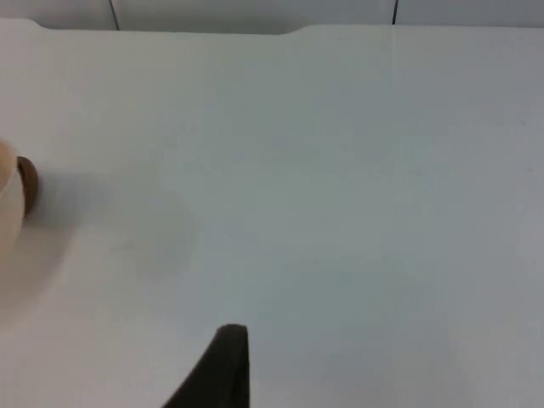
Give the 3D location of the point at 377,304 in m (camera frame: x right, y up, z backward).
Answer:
(0.089, -0.072, -0.433)

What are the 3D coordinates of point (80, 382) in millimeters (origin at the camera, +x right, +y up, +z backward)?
(-146, -126, -400)

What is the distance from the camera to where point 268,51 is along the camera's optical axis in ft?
2.263

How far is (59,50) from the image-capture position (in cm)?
70.9

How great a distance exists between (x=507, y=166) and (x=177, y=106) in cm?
37.2

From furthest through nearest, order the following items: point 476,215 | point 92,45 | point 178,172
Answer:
point 92,45, point 178,172, point 476,215

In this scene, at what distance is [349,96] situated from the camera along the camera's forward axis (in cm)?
61.9

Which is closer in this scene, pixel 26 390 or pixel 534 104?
pixel 26 390

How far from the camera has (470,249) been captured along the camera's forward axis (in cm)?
46.7

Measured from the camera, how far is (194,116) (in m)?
0.606

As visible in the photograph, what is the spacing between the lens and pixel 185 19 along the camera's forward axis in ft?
2.445

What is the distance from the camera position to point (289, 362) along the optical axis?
40.3cm

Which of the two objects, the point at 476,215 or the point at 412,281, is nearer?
the point at 412,281

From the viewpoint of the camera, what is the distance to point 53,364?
1.350 ft

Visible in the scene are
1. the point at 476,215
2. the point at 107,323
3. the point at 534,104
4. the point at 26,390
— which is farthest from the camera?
the point at 534,104

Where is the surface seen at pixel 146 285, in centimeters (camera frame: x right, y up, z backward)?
(-10.9, -5.8, -45.5)

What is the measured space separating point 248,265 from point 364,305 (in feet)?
0.352

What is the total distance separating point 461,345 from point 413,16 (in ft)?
1.584

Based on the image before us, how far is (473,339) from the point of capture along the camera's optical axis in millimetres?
410

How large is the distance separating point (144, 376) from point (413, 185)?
1.016 ft

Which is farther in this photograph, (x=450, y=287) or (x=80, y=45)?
(x=80, y=45)

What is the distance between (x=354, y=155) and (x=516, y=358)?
0.830 feet

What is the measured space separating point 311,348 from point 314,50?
427 mm
